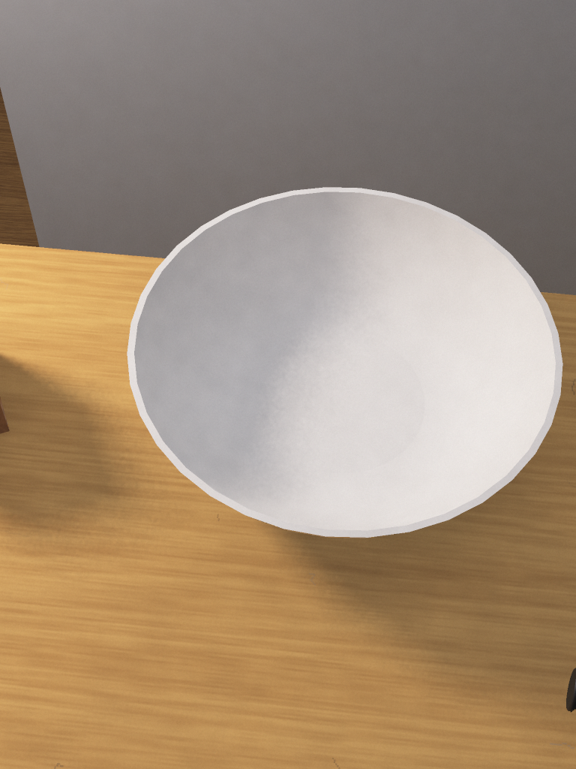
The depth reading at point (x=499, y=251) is 52cm.
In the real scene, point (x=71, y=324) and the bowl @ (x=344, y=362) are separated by 13cm, point to point.
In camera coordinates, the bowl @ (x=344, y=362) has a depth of 53cm.
